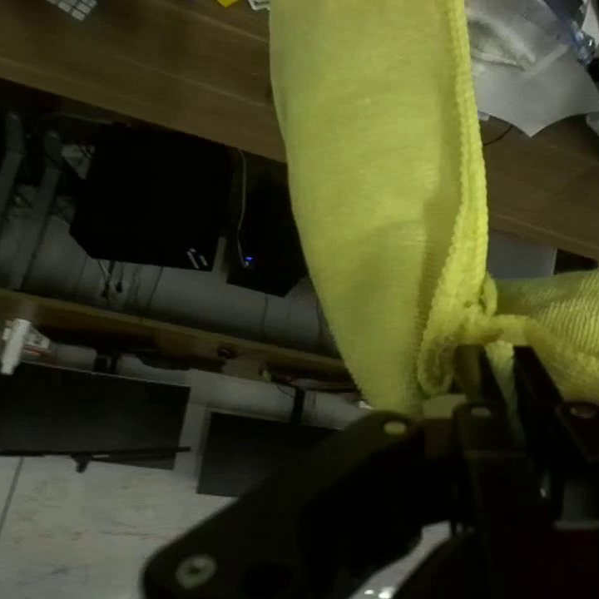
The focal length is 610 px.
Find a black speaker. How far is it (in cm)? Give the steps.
Position in the image: (149, 213)
Edge pixels: (85, 184), (223, 214)
Size in the image = √((223 − 85)² + (214 − 184)²) = 141 px
Physical size ≈ 51.7 cm
Distance from the camera = focal length × physical size / size in the image = 610 × 51.7 / 141 = 223.7 cm
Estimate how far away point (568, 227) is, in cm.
143.9
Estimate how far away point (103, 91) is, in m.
1.12
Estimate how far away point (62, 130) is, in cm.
250.4
